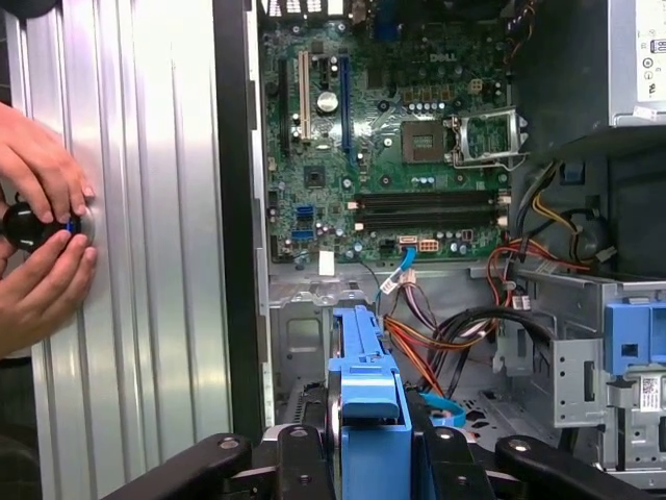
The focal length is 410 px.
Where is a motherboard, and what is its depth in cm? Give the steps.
Position in the image: (364, 109)
Opposite edges: (384, 41), (388, 260)
Span in the image = sqrt((388 - 384)^2 + (260 - 41)^2) = 219 px
True span: about 21.8 cm
Depth = focal length * true span / span in the image = 410 * 21.8 / 219 = 40.8 cm
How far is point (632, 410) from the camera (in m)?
0.276
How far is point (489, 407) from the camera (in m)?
0.404
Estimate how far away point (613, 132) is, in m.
0.291
